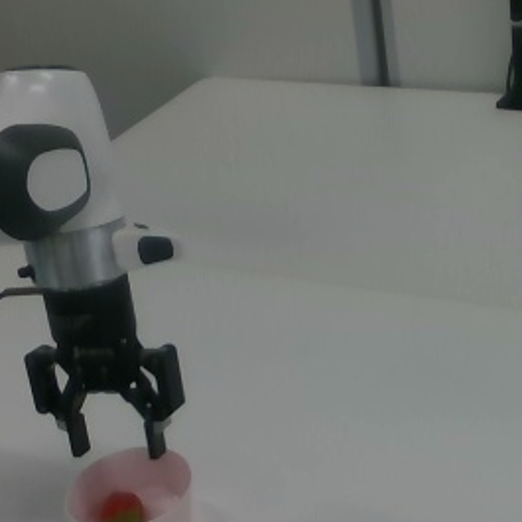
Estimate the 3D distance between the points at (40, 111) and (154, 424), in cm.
29.3
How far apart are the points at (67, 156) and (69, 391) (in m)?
0.24
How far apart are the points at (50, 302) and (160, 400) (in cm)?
12.7
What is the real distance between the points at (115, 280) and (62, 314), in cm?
5.8
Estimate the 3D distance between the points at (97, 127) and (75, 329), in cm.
17.3
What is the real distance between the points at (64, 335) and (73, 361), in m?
0.04
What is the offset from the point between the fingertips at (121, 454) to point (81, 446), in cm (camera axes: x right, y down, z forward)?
-3.8, -0.7, 0.7
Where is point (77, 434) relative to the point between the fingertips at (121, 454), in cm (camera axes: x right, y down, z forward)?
-4.0, -1.8, 0.1
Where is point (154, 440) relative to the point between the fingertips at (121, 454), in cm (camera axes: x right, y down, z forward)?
3.5, -1.5, -2.7
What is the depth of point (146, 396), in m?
1.08
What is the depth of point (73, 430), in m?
1.10
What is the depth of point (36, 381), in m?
1.09
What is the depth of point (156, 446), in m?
1.08
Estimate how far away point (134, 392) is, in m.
1.06
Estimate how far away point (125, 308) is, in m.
1.04
